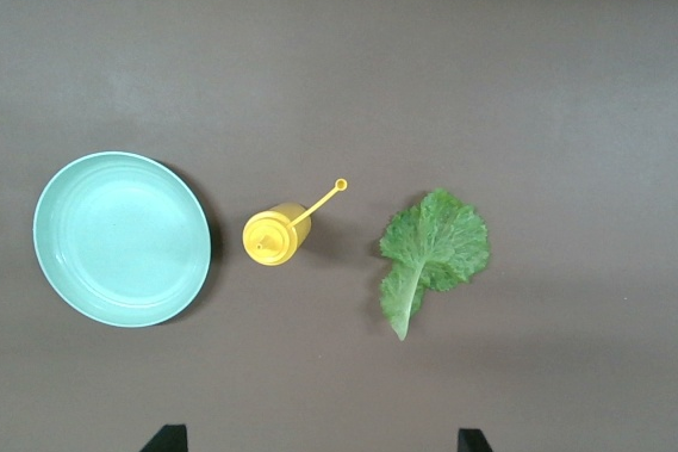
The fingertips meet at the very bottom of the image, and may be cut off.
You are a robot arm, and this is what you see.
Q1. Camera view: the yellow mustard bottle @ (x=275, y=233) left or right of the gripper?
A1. Left

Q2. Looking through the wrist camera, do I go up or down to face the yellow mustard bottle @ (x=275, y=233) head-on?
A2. Up

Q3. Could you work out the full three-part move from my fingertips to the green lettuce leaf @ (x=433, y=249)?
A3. Right by 100mm, up by 41mm, forward by 366mm

